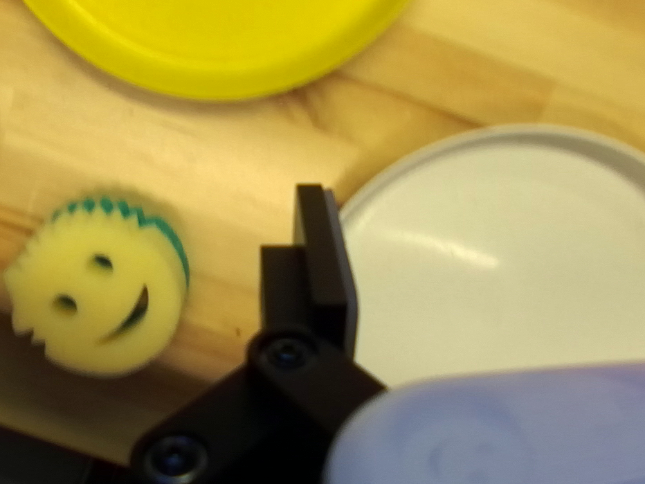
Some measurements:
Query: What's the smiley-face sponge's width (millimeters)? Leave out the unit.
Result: 99
